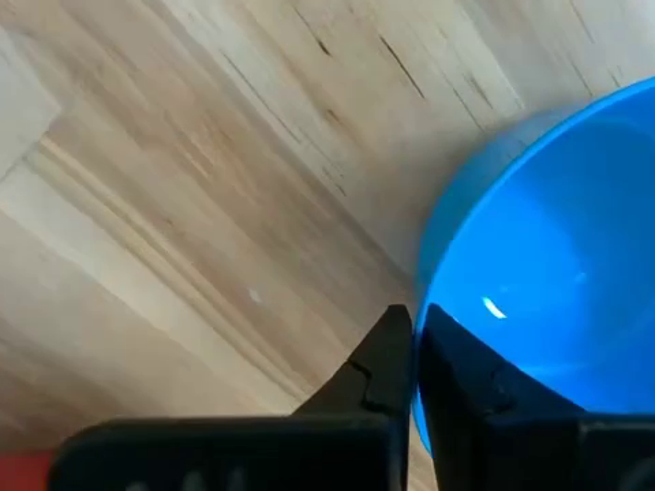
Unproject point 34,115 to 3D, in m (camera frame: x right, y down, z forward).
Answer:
(-0.078, -0.035, 0.125)

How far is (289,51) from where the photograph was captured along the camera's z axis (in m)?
0.12

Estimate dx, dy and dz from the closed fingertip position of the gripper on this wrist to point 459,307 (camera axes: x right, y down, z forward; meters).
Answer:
(0.023, 0.002, 0.038)

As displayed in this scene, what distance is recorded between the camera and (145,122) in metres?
0.13

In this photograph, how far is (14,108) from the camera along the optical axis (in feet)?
0.41

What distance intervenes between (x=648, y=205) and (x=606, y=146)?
0.089 ft

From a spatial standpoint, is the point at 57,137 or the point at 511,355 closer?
the point at 57,137

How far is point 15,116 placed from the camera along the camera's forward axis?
0.413ft

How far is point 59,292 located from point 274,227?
0.244ft

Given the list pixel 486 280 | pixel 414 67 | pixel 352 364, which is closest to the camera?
pixel 352 364

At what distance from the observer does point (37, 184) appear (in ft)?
0.44

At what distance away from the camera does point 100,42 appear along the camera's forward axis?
11.7cm

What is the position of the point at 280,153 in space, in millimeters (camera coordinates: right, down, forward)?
(-13, -26, 129)

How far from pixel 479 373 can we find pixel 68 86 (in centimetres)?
12.3

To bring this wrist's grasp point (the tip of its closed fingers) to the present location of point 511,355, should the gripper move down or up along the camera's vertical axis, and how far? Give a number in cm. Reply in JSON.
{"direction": "down", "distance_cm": 2.1}

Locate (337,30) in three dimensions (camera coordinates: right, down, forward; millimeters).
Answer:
(3, -55, 114)

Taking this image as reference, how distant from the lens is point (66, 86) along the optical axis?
122mm

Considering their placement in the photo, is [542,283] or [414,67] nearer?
[414,67]

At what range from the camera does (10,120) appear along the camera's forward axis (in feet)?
0.41

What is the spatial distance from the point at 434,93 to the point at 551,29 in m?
0.04

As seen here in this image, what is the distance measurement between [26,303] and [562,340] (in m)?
0.18

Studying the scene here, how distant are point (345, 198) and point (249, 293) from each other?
0.05 m

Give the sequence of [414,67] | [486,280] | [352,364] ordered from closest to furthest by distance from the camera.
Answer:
[352,364], [414,67], [486,280]

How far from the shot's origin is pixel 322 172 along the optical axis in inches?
5.17

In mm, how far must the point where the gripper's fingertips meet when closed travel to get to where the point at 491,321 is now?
56

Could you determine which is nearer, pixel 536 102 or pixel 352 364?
pixel 352 364

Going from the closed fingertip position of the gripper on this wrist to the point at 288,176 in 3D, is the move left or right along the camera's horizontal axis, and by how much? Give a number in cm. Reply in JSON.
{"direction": "left", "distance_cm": 3.3}
